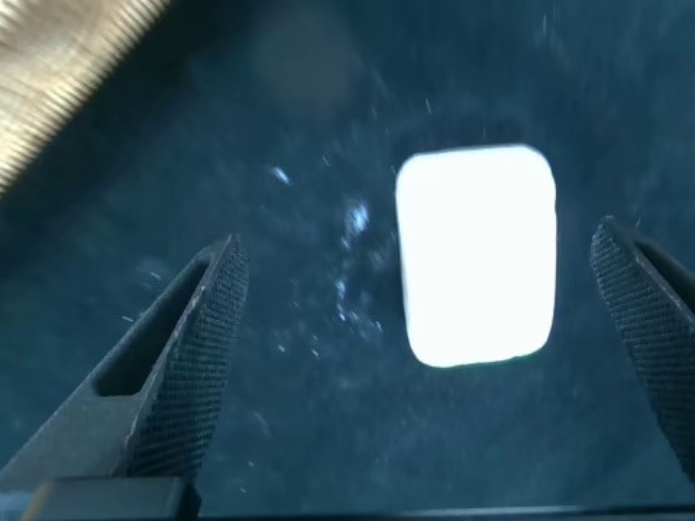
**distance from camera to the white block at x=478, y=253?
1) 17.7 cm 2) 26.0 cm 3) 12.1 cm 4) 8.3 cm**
1) 17.7 cm

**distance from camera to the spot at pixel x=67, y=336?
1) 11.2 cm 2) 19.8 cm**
2) 19.8 cm

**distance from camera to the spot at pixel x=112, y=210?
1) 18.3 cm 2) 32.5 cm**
1) 18.3 cm

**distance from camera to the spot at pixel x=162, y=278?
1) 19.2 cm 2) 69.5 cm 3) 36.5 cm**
1) 19.2 cm

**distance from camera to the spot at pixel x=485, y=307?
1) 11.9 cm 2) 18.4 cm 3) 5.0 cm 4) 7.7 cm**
2) 18.4 cm

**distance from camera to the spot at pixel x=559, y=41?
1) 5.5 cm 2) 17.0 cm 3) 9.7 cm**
2) 17.0 cm

